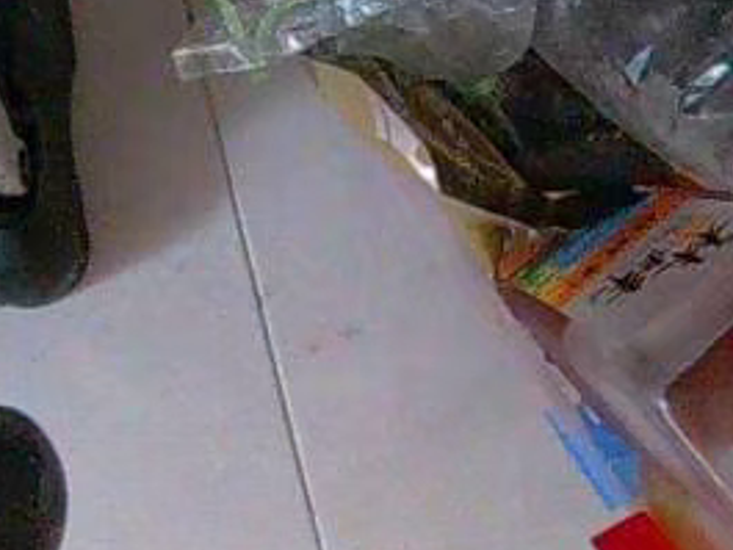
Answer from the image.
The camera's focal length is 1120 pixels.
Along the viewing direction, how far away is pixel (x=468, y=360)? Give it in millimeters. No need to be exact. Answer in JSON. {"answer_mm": 624}
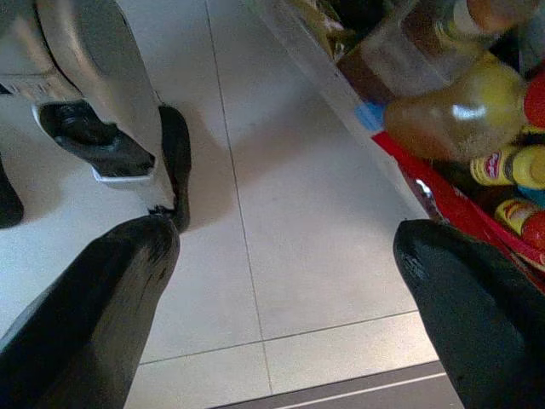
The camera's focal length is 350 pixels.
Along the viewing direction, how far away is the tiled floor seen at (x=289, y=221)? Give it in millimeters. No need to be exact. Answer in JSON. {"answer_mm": 654}
